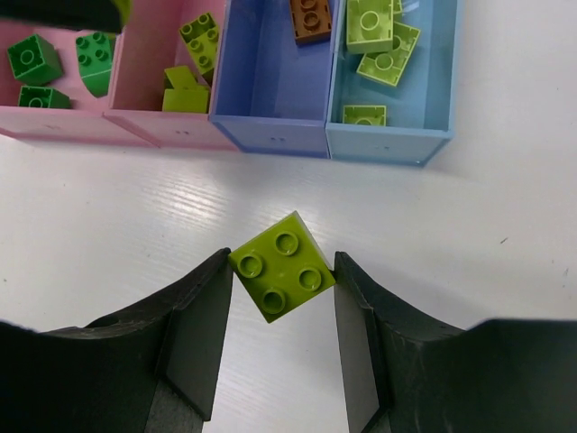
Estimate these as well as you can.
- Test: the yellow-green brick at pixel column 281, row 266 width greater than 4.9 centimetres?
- no
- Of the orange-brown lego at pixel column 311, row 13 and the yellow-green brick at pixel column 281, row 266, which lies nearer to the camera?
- the yellow-green brick
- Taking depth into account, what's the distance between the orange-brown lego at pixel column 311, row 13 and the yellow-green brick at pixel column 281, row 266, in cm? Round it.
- roughly 24 centimetres
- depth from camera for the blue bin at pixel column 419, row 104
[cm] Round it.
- roughly 28 centimetres
